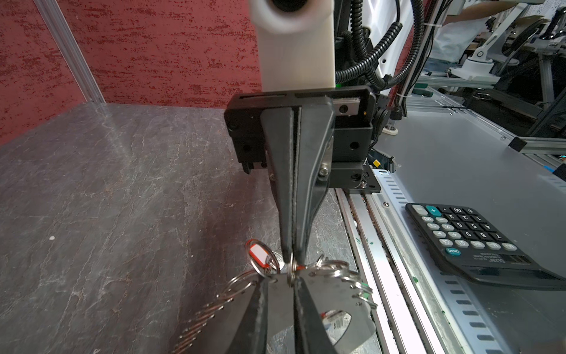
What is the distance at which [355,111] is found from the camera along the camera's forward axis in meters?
0.136

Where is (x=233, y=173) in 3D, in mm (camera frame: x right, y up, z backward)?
(-94, 4, -400)

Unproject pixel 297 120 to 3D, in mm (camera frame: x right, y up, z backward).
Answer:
(11, 32, -126)

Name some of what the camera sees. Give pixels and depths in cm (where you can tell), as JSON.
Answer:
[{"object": "keyring", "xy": [340, 272]}, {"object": "key", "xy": [277, 257]}, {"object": "calculator", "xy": [478, 242], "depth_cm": 27.1}]

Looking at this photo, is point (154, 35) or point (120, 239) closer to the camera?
point (120, 239)

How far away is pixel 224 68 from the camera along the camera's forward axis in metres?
0.623

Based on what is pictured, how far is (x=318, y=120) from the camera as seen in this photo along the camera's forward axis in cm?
11.5

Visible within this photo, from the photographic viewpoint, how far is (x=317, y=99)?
5.05 inches

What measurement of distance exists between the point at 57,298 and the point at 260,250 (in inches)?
9.15

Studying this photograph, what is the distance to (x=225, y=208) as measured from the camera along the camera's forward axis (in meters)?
0.332

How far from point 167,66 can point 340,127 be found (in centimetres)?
68.1

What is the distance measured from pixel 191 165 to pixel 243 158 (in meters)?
0.292

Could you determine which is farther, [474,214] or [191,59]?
[191,59]

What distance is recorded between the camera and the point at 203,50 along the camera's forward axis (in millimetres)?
593

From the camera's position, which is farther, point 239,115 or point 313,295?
point 239,115

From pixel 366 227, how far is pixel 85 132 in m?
0.658

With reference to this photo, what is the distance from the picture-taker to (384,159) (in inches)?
18.07

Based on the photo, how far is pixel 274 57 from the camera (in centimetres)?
12.9
